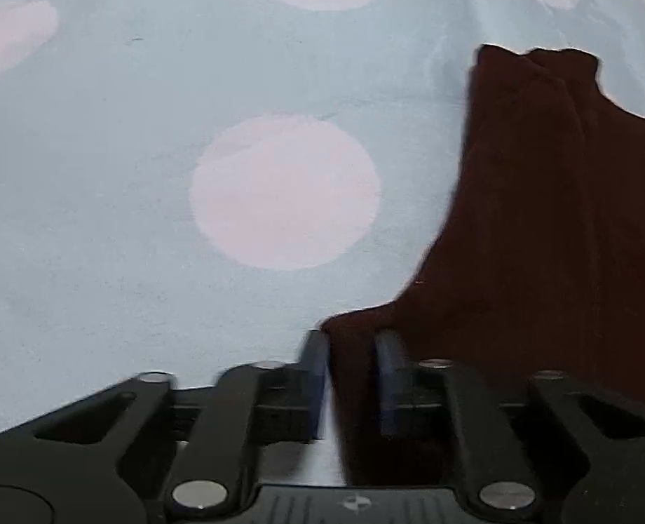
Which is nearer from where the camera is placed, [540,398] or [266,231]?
[540,398]

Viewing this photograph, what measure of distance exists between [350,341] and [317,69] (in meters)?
0.138

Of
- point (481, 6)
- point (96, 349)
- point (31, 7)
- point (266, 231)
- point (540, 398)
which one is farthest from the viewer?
point (481, 6)

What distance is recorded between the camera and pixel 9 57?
0.680 ft

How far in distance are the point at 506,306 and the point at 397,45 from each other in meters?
0.151

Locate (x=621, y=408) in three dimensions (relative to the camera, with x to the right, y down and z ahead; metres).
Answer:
(0.050, 0.026, 0.075)

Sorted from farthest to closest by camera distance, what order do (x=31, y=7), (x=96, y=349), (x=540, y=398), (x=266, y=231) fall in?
(x=31, y=7) → (x=266, y=231) → (x=96, y=349) → (x=540, y=398)

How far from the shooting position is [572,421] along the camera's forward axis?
0.240ft

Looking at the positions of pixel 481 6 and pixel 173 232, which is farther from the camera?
pixel 481 6

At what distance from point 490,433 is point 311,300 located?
0.113 m

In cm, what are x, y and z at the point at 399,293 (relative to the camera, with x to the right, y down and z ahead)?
(2.7, 1.1, 17.8)

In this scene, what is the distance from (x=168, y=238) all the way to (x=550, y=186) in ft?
0.507

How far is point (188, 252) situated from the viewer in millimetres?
183

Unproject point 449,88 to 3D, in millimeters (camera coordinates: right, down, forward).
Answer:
(64, -87, 246)

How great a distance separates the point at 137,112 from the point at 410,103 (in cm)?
12.5

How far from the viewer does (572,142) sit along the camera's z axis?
0.212 m

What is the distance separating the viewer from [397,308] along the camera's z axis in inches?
6.72

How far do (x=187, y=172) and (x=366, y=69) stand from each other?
0.105 m

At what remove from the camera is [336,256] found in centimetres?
19.3

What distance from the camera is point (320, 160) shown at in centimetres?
21.1

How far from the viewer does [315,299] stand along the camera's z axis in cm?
18.4

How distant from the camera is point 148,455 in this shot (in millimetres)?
76
